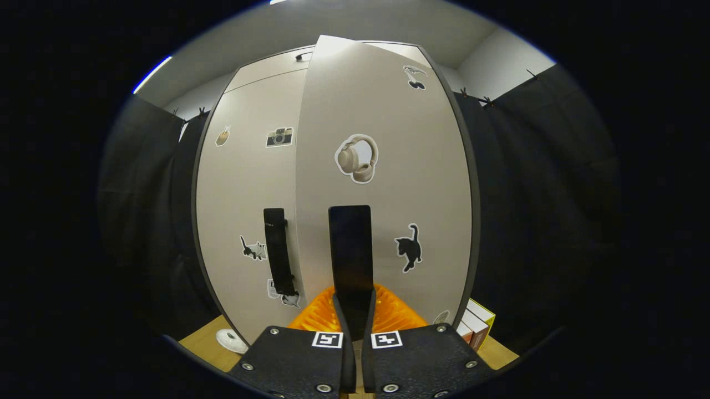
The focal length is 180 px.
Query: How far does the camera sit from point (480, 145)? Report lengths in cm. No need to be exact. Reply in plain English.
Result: Point (480, 145) sits 30 cm from the camera.
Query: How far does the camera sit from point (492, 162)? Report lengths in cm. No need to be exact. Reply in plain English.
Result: Point (492, 162) sits 30 cm from the camera.
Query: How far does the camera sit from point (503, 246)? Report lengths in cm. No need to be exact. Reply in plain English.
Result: Point (503, 246) sits 28 cm from the camera.
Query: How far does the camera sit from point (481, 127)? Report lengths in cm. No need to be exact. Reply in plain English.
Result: Point (481, 127) sits 30 cm from the camera.
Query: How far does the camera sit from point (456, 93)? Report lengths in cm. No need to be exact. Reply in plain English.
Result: Point (456, 93) sits 31 cm from the camera.
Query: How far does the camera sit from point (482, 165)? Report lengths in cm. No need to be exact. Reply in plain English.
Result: Point (482, 165) sits 30 cm from the camera.
